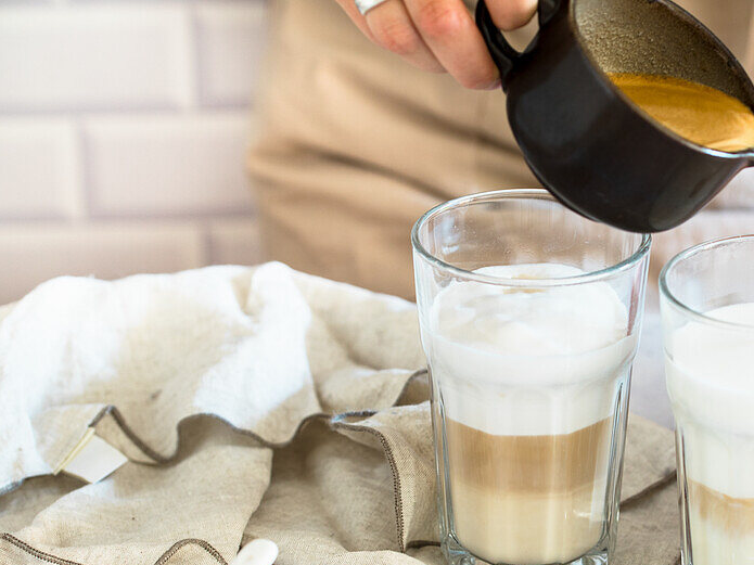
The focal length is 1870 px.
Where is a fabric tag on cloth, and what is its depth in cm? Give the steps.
Position in the image: (91, 459)
Endpoints: (56, 465), (122, 452)
Size in the image = √((122 − 56)² + (465 − 452)²) = 67 px
Physical size ≈ 2.6 cm
Depth = focal length × physical size ÷ size in the image = 1870 × 2.6 ÷ 67 = 72.6 cm
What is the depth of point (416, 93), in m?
0.942
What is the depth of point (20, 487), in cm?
72.6
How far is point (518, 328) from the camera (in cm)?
63.5
